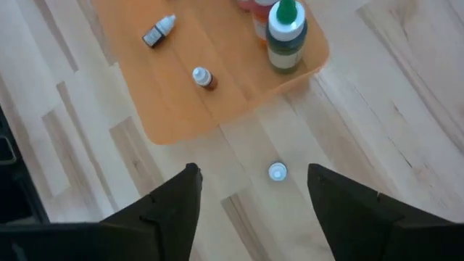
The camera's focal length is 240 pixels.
Suppose the tiny white-capped bottle at (160, 30) moved straight down the image without any sideways drift. Would it end up in the left half of the frame?
Options: no | yes
yes
Left or right: which direction should I push the tiny white-capped bottle at (160, 30) to widen its gap from the photo's centre line?
Options: left | right
left
